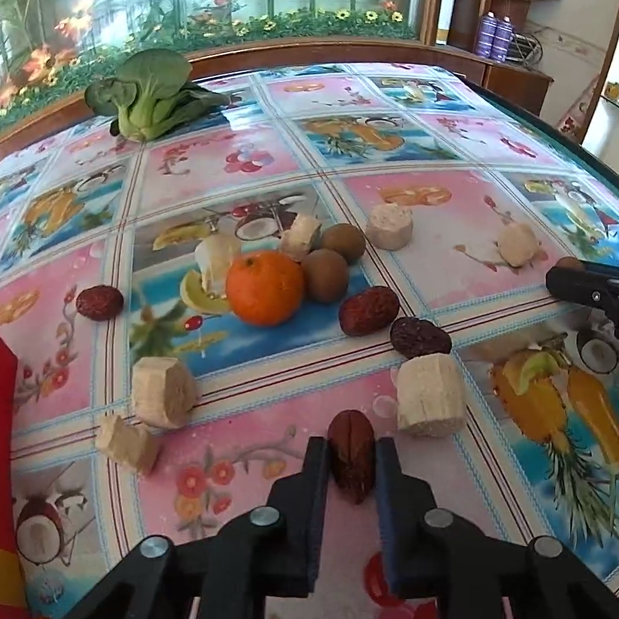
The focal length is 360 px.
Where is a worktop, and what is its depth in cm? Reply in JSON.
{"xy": [469, 279], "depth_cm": 18.3}
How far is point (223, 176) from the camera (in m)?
0.230
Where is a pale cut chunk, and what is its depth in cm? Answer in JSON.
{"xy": [428, 394], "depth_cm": 11.9}
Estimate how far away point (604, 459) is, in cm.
12.9
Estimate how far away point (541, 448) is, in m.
0.132
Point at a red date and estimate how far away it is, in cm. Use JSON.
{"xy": [349, 459], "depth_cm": 11.3}
